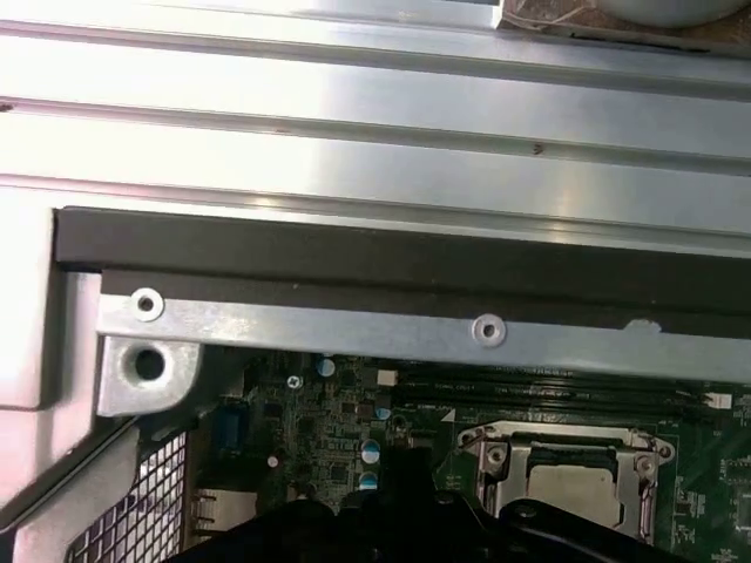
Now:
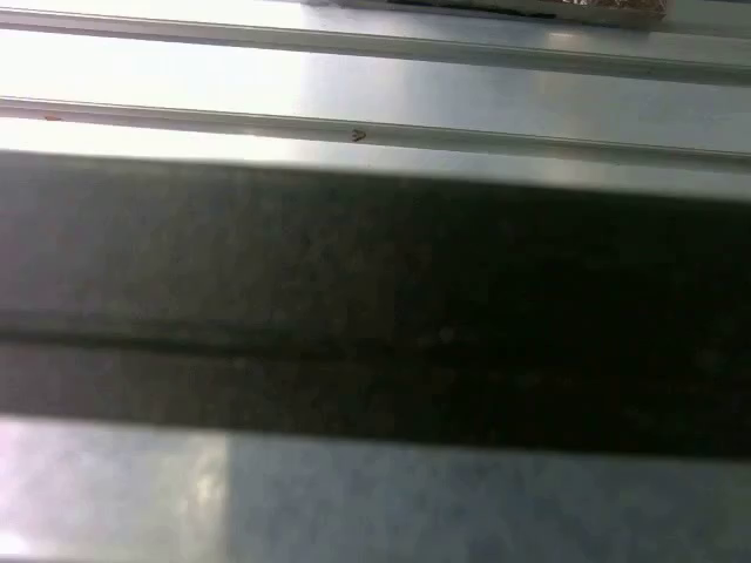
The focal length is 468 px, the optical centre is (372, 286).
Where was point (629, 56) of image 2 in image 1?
out of view
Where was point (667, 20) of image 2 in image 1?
out of view
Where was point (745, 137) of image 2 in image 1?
out of view
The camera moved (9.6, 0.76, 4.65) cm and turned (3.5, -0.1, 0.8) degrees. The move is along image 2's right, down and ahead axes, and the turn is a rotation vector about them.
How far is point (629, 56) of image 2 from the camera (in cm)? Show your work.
Match in image 1: out of view, so can't triangulate
Depth by eye ≈ 20.7 cm
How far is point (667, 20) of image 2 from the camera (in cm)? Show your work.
Match in image 1: out of view, so can't triangulate
Depth by eye ≈ 20.8 cm
